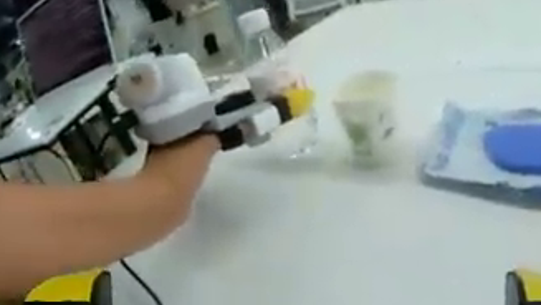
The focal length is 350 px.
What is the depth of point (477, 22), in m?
0.650
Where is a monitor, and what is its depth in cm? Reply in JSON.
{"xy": [67, 37], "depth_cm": 63.1}
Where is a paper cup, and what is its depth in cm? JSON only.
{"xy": [364, 103], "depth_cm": 31.9}
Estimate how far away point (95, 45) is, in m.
0.617
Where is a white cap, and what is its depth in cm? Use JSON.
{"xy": [253, 22], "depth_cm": 37.0}
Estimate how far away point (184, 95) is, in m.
0.283
